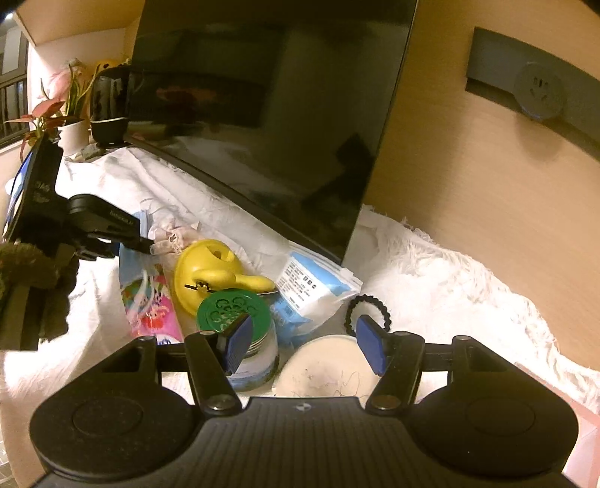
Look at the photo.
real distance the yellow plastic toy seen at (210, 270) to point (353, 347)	0.149 metres
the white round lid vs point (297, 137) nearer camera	the white round lid
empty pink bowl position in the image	can't see any empty pink bowl
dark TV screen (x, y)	(270, 105)
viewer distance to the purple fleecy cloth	not in view
